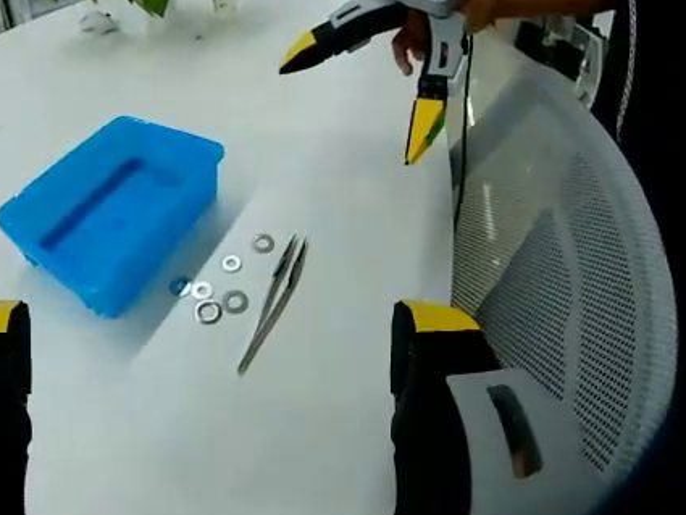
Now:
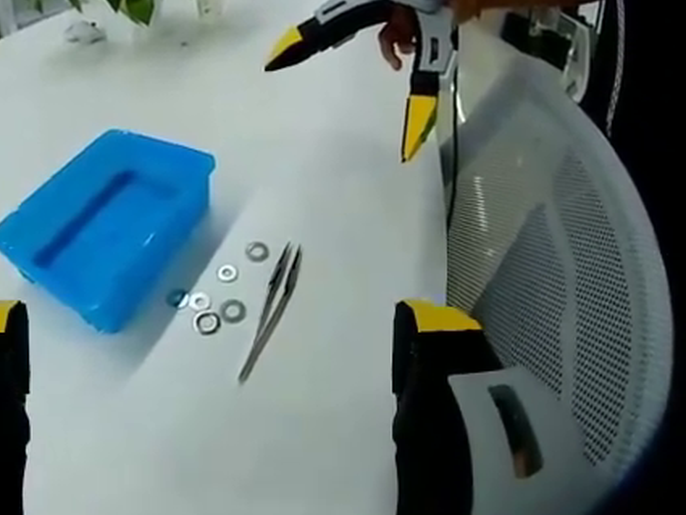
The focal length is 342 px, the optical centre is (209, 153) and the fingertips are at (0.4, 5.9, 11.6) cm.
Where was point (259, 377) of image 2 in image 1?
[259, 369]
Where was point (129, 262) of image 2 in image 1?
[134, 248]
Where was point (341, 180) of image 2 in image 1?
[347, 177]
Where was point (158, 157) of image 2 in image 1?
[168, 145]
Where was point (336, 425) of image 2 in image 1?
[336, 422]
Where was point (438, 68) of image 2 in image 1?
[447, 72]
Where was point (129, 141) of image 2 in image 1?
[139, 128]
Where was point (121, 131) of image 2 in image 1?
[131, 118]
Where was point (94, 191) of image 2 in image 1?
[101, 176]
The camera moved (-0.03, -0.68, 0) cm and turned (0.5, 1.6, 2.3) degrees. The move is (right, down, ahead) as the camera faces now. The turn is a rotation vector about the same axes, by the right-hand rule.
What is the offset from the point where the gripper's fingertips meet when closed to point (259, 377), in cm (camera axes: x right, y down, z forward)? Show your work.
In image 1: (259, 369)
Lens distortion: too large to triangulate
Depth by eye ≈ 18.7 cm
Right of the camera ≈ 3.3 cm
Down from the camera ≈ 14.6 cm
From the fingertips = (right, down, depth) − fingertips = (3.3, 14.6, 18.7) − (0.4, 5.9, 11.6) = (2.9, 8.7, 7.1) cm
Between the fingers? no
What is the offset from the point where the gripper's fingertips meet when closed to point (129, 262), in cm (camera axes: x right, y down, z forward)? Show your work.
In image 1: (134, 248)
Lens distortion: small
With the camera's turn undone = (134, 248) rotated by (-0.5, -1.6, -2.3) degrees = (128, 255)
Disparity in y = 255 − 262 = -7 px, too small to triangulate
Depth by eye ≈ 20.9 cm
Right of the camera ≈ -5.2 cm
Down from the camera ≈ 7.0 cm
From the fingertips = (right, down, depth) − fingertips = (-5.2, 7.0, 20.9) − (0.4, 5.9, 11.6) = (-5.6, 1.1, 9.3) cm
Between the fingers? no
